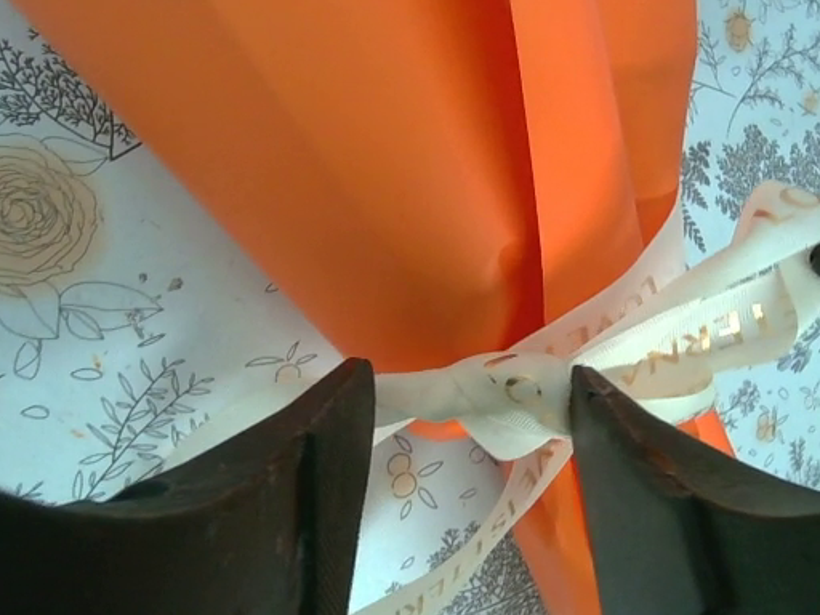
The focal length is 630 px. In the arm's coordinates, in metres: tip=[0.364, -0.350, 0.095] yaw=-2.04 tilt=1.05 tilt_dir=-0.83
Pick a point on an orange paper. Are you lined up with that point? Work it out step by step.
Orange paper: at (361, 120)
Where the gripper would land if it went straight down: (470, 374)
Gap right in the image ≈ -0.028 m
Gap up in the image ≈ 0.056 m
Image right, in the arm's axes = (cos(yaw), sin(yaw)) = (cos(-2.04), sin(-2.04)) = (-0.452, -0.892)
Image up, in the arm's axes = (-sin(yaw), cos(yaw)) = (0.892, -0.452)
Move = gap right · image right + gap up · image up = -0.028 · (-0.452, -0.892) + 0.056 · (0.892, -0.452) = (0.063, 0.000) m
Goal = tip + move = (0.364, -0.350) + (0.063, 0.000) = (0.427, -0.350) m
Distance to move = √(0.063² + 0.000²) = 0.063 m
Lined up (within 0.02 m)? 0.063 ≥ 0.02, so no
